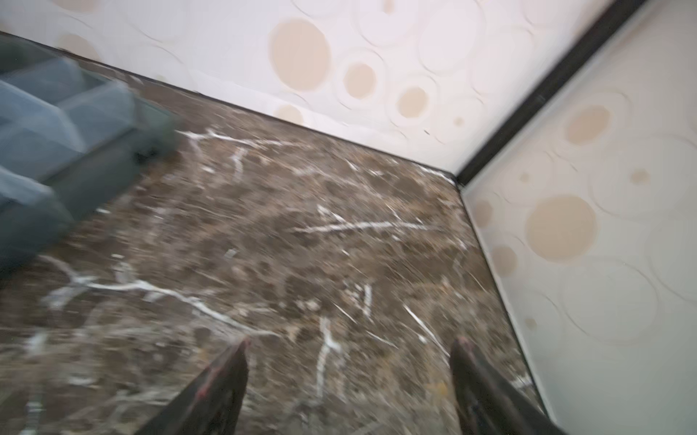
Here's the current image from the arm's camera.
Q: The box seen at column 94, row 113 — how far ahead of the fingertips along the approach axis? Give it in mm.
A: 230 mm
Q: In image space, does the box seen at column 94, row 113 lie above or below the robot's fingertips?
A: Above
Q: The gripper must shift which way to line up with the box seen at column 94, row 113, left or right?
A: Left
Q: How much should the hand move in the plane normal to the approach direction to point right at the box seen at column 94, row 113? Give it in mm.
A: 289 mm left, then 62 mm up
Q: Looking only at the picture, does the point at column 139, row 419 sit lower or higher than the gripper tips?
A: Lower
